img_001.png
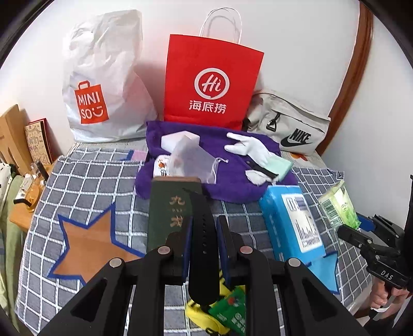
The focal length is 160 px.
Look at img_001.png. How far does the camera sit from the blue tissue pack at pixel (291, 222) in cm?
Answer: 23.4
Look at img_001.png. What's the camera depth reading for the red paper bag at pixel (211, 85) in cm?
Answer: 34.0
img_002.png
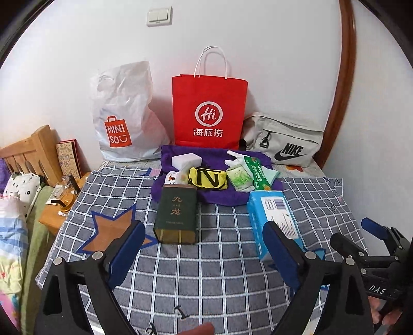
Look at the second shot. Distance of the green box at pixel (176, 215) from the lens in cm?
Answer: 29.5
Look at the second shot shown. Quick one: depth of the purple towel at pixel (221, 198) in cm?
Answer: 38.1
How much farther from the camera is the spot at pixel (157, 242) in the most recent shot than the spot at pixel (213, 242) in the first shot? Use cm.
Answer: 20.2
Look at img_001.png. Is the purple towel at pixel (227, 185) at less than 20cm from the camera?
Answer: no
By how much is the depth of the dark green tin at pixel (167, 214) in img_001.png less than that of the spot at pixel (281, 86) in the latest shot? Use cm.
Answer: 29.7
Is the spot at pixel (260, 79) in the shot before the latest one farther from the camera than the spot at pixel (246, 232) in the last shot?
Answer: yes
